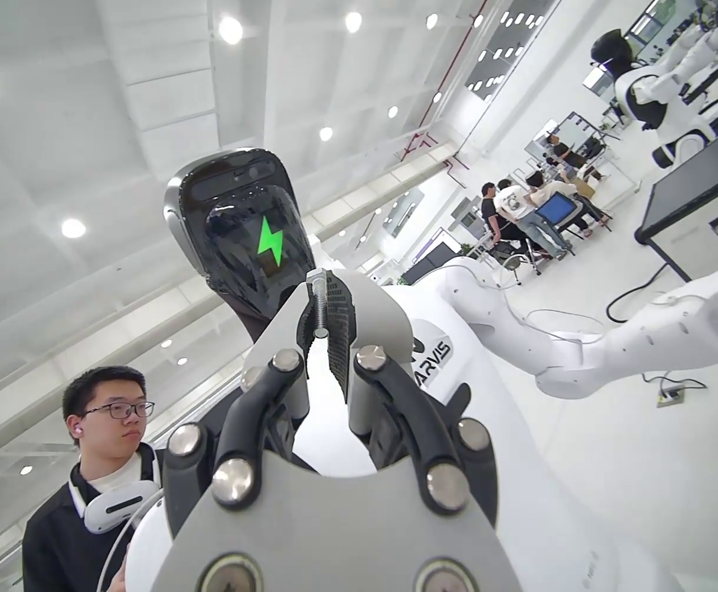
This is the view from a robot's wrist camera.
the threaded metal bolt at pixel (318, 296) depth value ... 0.125 m
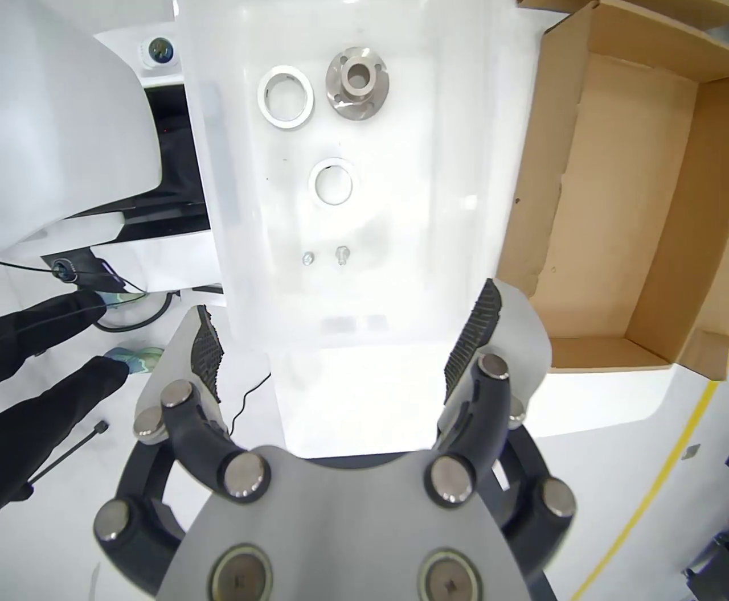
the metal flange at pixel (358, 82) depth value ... 0.226 m
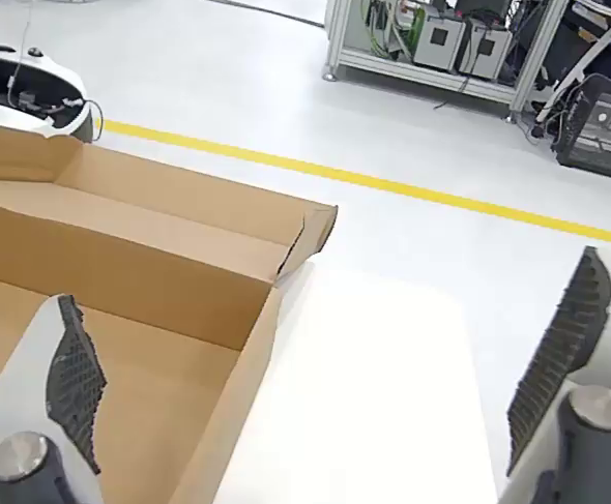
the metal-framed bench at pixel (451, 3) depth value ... 2.997 m
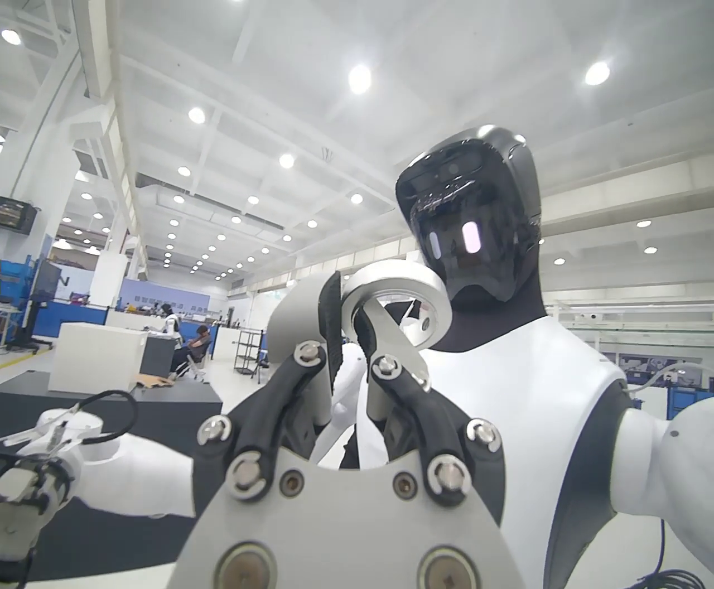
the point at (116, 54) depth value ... 3.353 m
